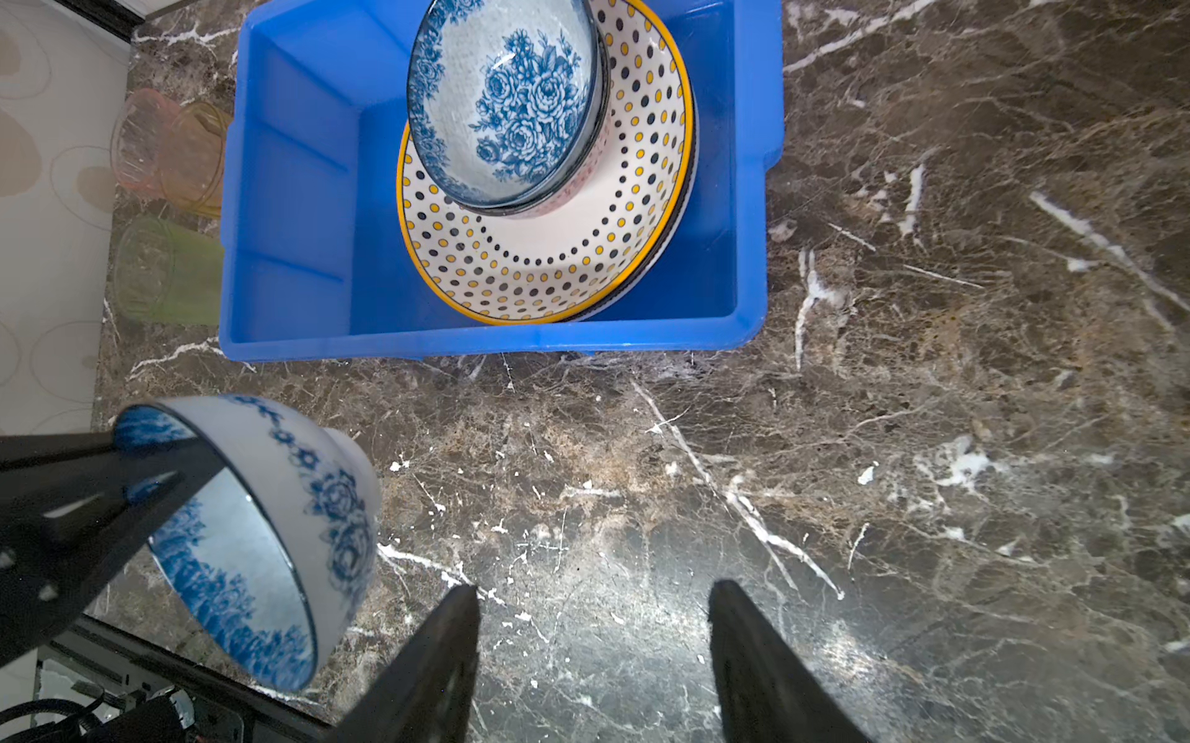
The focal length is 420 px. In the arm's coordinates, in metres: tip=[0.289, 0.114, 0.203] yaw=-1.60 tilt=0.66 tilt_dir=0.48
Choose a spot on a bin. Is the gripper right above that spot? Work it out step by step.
Bin: at (483, 341)
Spot straight below the gripper: (695, 477)
Offset right in the picture: about -0.093 m
Offset up in the picture: about 0.075 m
Picture right, in the arm's axes = (cos(yaw), sin(yaw)) = (cos(-1.60), sin(-1.60)) = (-0.029, -1.000)
Picture up, in the arm's axes = (-sin(yaw), cos(yaw)) = (1.000, -0.029)
Move = offset right * picture right + offset up * picture up = -0.093 * (-0.029, -1.000) + 0.075 * (1.000, -0.029) = (0.078, 0.091) m
Target = tip + move = (0.289, 0.114) + (0.078, 0.091) = (0.367, 0.205) m
Distance to move = sqrt(0.078^2 + 0.091^2) = 0.120 m
Lined up (within 0.02 m)? 0.120 >= 0.02, so no
